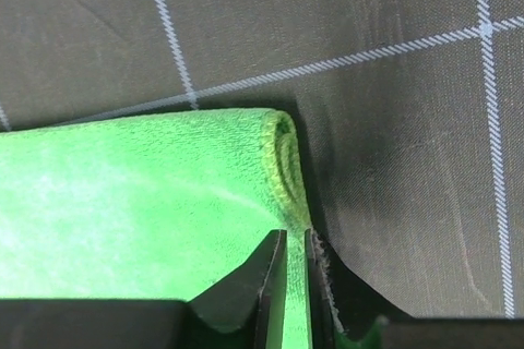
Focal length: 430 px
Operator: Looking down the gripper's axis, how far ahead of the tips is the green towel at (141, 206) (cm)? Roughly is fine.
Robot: Looks like 3 cm.
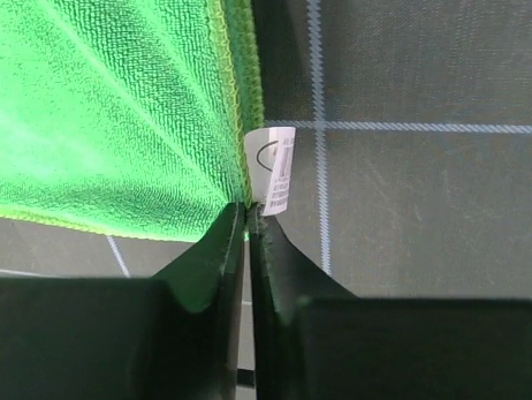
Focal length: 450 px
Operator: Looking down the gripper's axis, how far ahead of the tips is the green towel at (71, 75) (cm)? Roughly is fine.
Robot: Looks like 3 cm.
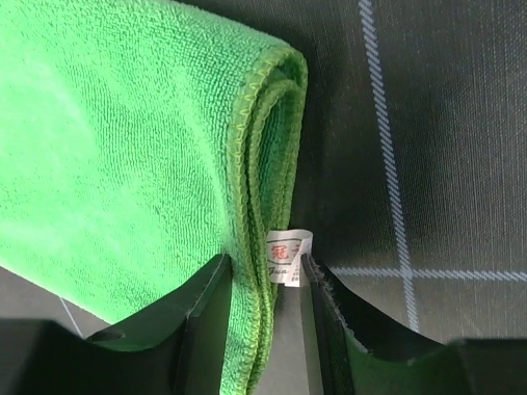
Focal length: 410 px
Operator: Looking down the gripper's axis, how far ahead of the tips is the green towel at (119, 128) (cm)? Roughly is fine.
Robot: Looks like 4 cm.
